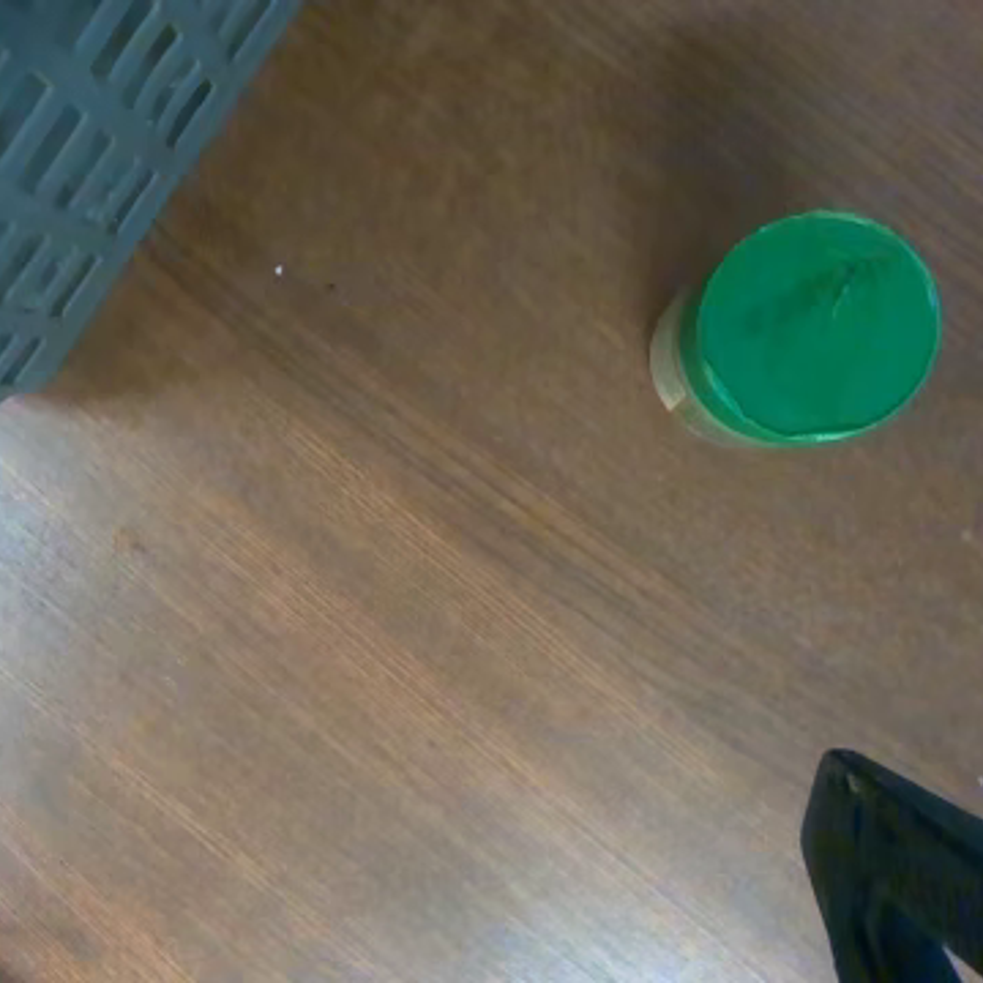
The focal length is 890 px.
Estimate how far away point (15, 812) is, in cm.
38.9
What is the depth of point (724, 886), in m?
0.345
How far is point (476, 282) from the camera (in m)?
0.350
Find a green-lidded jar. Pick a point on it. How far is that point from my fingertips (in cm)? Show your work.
Where the fingertips would meet: at (369, 807), depth ~ 9.5 cm
Green-lidded jar: at (795, 350), depth ~ 25.3 cm
Forward = object depth - fingertip depth = 25.3 - 9.5 = 15.8 cm
Right of the fingertips ~ 12.0 cm
Down from the fingertips ~ -7.5 cm
Distance = sqrt(forward**2 + right**2 + down**2) = sqrt(15.8**2 + 12.0**2 + (-7.5)**2) = 21.2 cm
